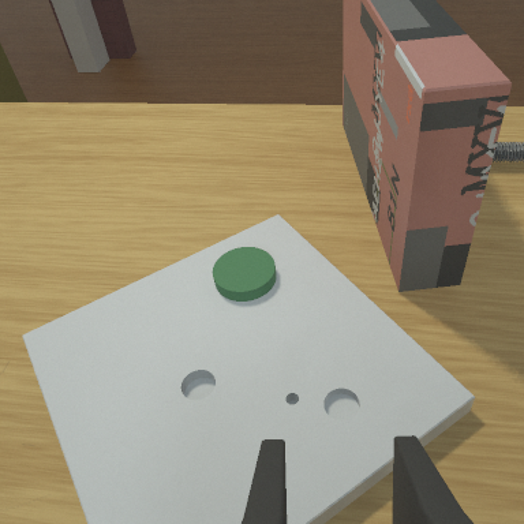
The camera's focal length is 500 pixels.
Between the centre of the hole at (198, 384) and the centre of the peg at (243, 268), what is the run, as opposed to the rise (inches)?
2.3 in
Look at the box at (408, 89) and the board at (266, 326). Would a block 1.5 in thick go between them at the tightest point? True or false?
false
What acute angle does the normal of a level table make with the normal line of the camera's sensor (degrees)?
46°
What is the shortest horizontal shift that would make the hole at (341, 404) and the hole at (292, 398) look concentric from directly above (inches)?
0.7 in
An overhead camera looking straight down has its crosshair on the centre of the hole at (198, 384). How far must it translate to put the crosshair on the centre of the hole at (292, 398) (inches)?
1.5 in
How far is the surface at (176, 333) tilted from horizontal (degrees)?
0°
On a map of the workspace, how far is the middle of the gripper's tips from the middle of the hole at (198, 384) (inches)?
3.1 in
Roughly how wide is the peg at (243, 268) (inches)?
1.1 in
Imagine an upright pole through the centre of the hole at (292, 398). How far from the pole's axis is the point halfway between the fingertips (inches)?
2.1 in
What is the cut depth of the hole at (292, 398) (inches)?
0.2 in
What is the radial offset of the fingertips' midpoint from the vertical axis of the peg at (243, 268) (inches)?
4.8 in
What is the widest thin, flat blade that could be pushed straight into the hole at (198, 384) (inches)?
0.5 in
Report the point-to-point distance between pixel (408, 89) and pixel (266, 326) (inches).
4.3 in
